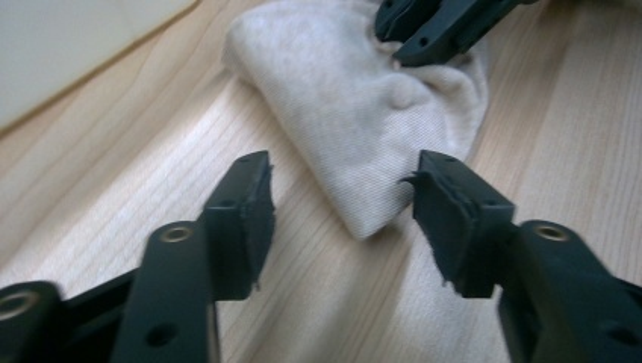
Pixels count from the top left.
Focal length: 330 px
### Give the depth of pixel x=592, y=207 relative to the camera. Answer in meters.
0.125 meters.

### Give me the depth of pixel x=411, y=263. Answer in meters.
0.109 meters.

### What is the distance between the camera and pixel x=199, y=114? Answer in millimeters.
127 millimeters.

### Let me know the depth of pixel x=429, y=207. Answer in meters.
0.085 meters.

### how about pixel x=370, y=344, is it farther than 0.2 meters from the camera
No.

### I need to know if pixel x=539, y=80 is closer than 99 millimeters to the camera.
No.

